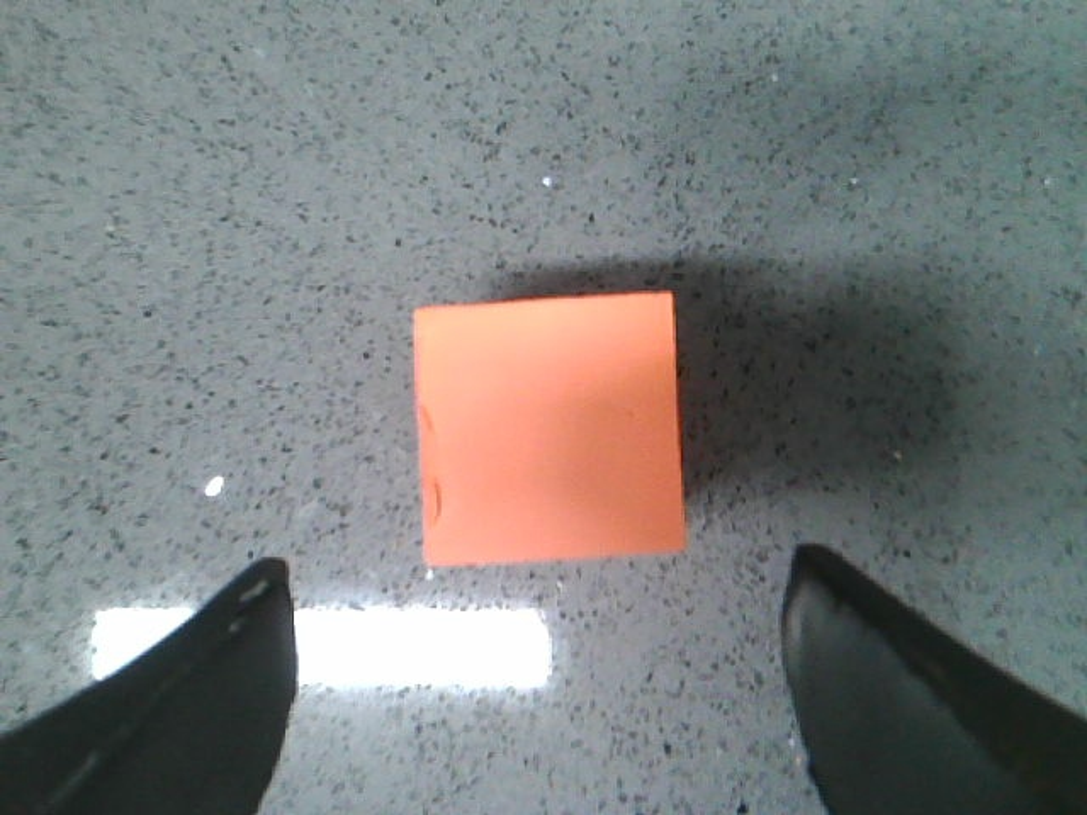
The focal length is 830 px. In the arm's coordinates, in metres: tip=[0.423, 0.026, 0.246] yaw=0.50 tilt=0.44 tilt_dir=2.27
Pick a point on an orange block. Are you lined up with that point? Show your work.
Orange block: pixel (549, 399)
Spot straight below the gripper: (587, 551)
Error right in the image: about -0.008 m
Error up in the image: about 0.035 m
Image right, in the arm's axes = (cos(yaw), sin(yaw)) = (cos(0.50), sin(0.50)) = (0.878, 0.479)
Image up, in the arm's axes = (-sin(yaw), cos(yaw)) = (-0.479, 0.878)
Move = error right * image right + error up * image up = -0.008 * (0.878, 0.479) + 0.035 * (-0.479, 0.878) = (-0.024, 0.027) m
Goal = tip + move = (0.423, 0.026) + (-0.024, 0.027) = (0.399, 0.053) m
Length of the move = sqrt((-0.024)^2 + 0.027^2) = 0.036 m
Lined up (within 0.02 m)? 0.036 >= 0.02, so no
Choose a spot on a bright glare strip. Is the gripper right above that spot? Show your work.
Bright glare strip: pixel (379, 646)
Spot straight below the gripper: (587, 551)
Error right in the image: about -0.067 m
Error up in the image: about -0.034 m
Image right, in the arm's axes = (cos(yaw), sin(yaw)) = (cos(0.50), sin(0.50)) = (0.878, 0.479)
Image up, in the arm's axes = (-sin(yaw), cos(yaw)) = (-0.479, 0.878)
Move = error right * image right + error up * image up = -0.067 * (0.878, 0.479) + (-0.034) * (-0.479, 0.878) = (-0.043, -0.062) m
Goal = tip + move = (0.423, 0.026) + (-0.043, -0.062) = (0.380, -0.036) m
Length of the move = sqrt((-0.043)^2 + (-0.062)^2) = 0.075 m
Lined up (within 0.02 m)? 0.075 >= 0.02, so no
